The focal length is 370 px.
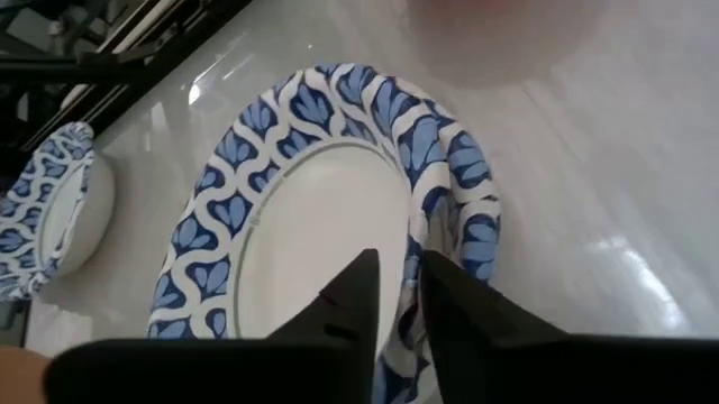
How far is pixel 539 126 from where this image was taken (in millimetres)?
174

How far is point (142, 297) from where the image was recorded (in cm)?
30.7

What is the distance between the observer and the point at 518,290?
6.17 inches

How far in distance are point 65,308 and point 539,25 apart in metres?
0.47

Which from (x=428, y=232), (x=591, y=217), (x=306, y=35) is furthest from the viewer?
(x=306, y=35)

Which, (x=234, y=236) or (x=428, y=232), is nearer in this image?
(x=428, y=232)

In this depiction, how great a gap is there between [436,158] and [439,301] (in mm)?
51

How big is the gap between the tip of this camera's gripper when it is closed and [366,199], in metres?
0.09

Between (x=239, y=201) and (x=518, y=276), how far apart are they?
163 mm

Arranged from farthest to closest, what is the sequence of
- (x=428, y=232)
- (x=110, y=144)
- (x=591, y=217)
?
(x=110, y=144)
(x=591, y=217)
(x=428, y=232)

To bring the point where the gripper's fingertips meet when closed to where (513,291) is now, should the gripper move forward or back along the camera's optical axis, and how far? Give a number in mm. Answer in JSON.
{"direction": "forward", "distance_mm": 49}

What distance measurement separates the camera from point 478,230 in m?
0.11

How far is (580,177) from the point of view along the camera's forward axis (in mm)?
158

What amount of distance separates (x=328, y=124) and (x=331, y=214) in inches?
1.99

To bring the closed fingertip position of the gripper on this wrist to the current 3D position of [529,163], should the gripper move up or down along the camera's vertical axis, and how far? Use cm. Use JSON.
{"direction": "up", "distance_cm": 3.8}

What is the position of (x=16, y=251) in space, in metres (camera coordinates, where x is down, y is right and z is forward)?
(0.052, -0.371, 0.386)

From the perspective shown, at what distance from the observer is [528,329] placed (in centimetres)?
6.0

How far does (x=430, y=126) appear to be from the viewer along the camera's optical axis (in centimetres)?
12.6

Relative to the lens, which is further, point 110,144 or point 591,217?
point 110,144

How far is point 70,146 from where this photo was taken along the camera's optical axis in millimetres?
404

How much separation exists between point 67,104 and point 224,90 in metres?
0.30

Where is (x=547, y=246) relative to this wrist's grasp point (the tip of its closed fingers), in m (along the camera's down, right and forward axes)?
(0.000, 0.069, 0.048)

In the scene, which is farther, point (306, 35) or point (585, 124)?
point (306, 35)

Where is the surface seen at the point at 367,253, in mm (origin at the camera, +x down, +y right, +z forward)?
(14, 1, 101)

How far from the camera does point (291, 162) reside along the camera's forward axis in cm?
22.5

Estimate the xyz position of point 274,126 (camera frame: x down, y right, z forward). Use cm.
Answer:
(-4.6, -5.2, 21.5)

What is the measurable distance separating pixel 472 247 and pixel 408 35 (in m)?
0.18
